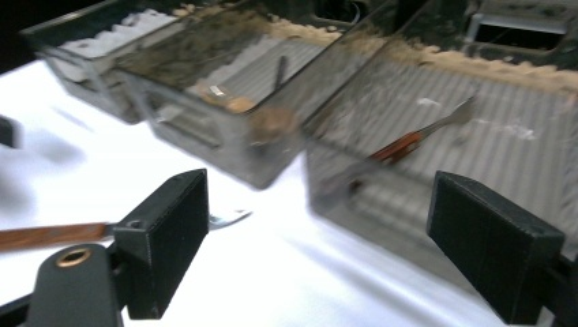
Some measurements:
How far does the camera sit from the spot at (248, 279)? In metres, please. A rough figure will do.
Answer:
~0.19 m.
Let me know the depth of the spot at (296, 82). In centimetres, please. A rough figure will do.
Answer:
~21 cm.
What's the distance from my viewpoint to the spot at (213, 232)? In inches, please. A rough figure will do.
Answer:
~8 in.
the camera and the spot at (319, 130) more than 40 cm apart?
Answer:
No.
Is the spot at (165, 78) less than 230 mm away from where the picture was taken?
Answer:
No.
